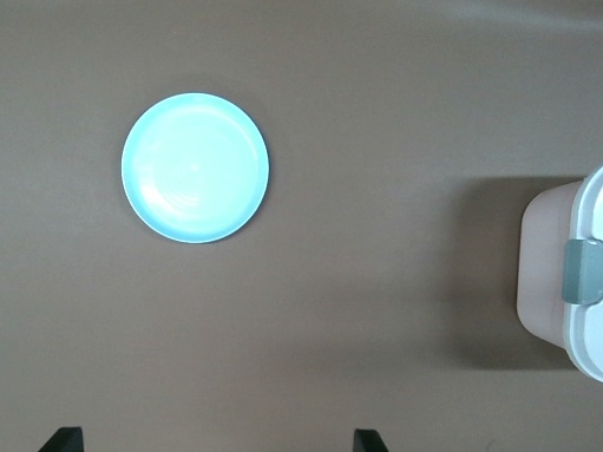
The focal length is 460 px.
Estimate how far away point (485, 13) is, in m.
0.571
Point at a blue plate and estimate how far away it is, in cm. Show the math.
Pixel: (194, 154)
Edge pixels: (195, 93), (195, 242)
Size in pixels = 242 − 93 = 149 px
Actual size ≈ 18.5 cm
Depth = focal length × actual size ÷ size in pixels = 460 × 18.5 ÷ 149 = 57.1 cm
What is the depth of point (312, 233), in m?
0.599
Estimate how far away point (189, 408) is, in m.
0.622
